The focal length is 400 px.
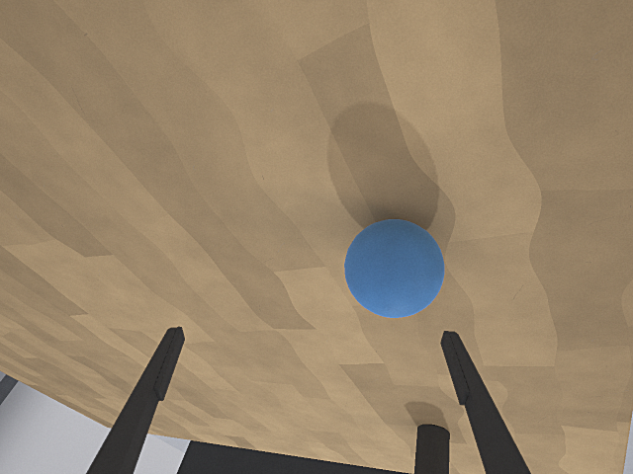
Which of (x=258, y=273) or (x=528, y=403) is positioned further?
(x=528, y=403)

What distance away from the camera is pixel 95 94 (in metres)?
0.227

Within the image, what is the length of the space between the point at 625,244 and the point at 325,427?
47.4 cm

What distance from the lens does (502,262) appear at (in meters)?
0.247

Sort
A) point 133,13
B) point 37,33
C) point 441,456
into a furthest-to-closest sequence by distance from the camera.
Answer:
point 441,456 → point 37,33 → point 133,13

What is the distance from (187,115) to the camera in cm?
22.2

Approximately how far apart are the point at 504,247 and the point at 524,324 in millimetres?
84

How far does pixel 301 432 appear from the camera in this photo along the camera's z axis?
0.622 meters

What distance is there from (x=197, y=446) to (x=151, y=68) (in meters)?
1.272

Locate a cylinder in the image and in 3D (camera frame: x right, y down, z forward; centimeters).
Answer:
[432,449], at (13.1, 24.0, 45.0)

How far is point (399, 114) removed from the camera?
0.191 m

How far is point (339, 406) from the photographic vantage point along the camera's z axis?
0.499 m

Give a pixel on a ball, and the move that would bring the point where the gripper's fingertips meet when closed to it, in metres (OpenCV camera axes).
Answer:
(394, 268), offset (0.041, -0.009, 0.104)

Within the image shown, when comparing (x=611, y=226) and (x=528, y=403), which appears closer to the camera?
(x=611, y=226)

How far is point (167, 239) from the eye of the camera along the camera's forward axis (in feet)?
1.044

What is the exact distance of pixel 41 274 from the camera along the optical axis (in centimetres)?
42.4

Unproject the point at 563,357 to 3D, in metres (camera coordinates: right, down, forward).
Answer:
(0.189, 0.093, 0.307)

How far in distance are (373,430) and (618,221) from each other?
430 mm

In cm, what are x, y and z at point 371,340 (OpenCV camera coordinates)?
(4.9, 9.3, 35.8)
